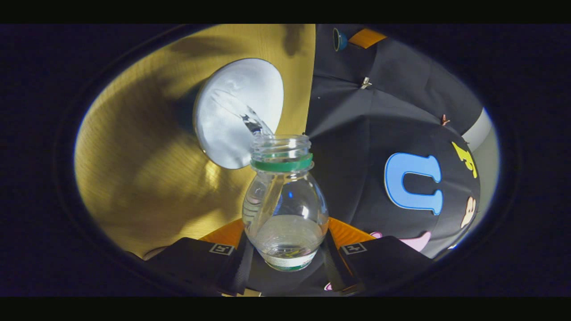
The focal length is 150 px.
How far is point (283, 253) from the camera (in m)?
0.094
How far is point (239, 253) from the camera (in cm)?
8.0
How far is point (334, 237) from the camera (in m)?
0.098
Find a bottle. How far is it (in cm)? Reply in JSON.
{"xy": [284, 210], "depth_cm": 9.0}
